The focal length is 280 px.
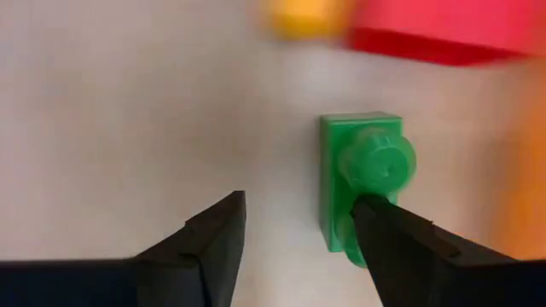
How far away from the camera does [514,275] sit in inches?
1.69

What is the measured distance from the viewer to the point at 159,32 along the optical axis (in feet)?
0.41

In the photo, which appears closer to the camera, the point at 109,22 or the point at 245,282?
the point at 109,22

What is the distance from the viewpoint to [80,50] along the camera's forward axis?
12.3 centimetres

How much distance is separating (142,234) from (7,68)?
0.10m

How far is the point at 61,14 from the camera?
4.69 inches

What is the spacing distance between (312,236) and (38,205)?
5.74 inches

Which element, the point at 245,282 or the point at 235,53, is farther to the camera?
the point at 245,282

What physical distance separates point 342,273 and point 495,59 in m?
0.14

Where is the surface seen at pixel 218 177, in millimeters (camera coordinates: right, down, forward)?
(-28, 12, 144)

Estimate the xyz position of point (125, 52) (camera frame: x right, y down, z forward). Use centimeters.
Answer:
(-6.7, -4.7, 12.5)

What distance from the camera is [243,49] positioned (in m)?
0.13

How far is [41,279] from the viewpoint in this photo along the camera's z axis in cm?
3.4

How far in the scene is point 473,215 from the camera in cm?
15.4

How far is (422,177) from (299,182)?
6.9cm

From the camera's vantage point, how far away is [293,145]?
14.2cm

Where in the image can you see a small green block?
(363, 171)
